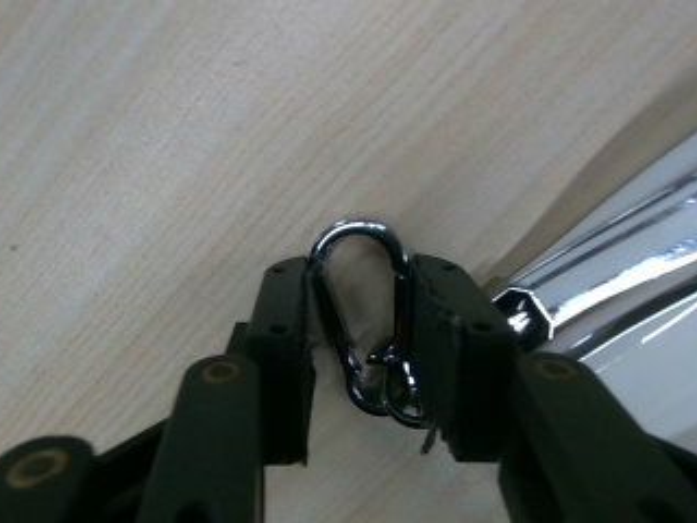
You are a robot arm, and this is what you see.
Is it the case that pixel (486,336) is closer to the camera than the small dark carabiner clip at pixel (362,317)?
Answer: Yep.
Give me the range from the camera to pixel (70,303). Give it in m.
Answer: 0.108m.
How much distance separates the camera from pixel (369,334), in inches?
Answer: Estimated at 4.1in.
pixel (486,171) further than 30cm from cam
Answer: Nope.
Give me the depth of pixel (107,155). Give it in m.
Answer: Pixel (107,155) sits about 0.102m away.
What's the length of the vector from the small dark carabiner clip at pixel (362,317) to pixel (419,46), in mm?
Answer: It comes to 59mm.
